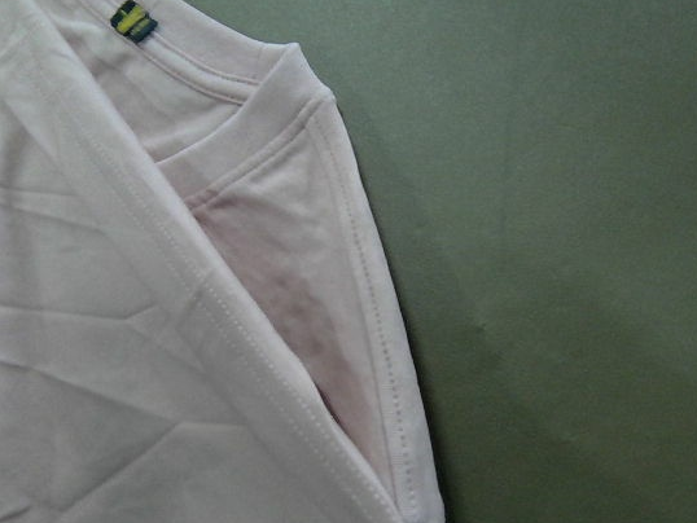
- What's the depth to the spot at (496, 237)? Roughly is fine.
- 18 centimeters
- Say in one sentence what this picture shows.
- The picture shows a close view of a folded, pale shirt with a darker patch on it, lying on a green surface.
- What's the camera's distance to the spot at (380, 300)? Roughly is fine.
- 19 centimeters
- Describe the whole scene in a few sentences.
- A pale, pinkish-white garment lies partly folded on a plain dark green surface. Its neckline and stitched seams are visible, with a small green and yellow label inside the neck. A darker pinkish-brown patch shows on the fabric beside the folded-over layer.
- What's the depth of the ribbed collar at (288, 84) in this frame? Roughly is fine.
- 20 centimeters
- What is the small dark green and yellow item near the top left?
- It is a label sewn inside the neck of a garment.
